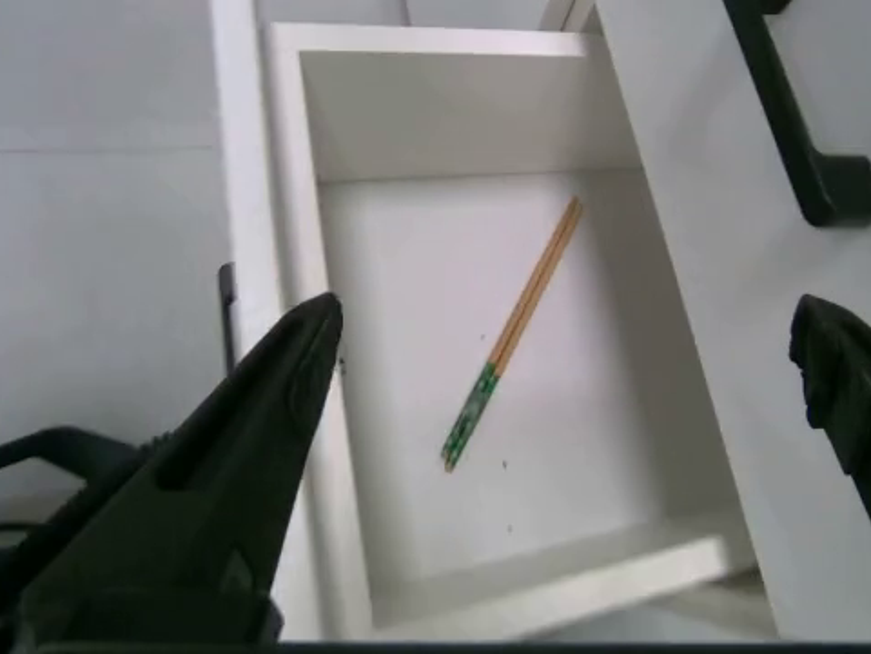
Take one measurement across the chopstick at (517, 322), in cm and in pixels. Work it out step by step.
Real span: about 23.5 cm
Endpoints: (444, 464), (579, 202)
Span in the image = sqrt((579 - 444)^2 + (464 - 202)^2) = 295 px
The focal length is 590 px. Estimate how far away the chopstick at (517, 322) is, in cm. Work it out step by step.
Depth = focal length * real span / span in the image = 590 * 23.5 / 295 = 47.0 cm
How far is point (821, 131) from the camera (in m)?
0.20
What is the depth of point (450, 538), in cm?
40.2
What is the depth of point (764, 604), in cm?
25.4
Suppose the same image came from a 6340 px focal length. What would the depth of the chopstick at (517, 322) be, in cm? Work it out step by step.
Depth = focal length * real span / span in the image = 6340 * 23.5 / 295 = 505.1 cm
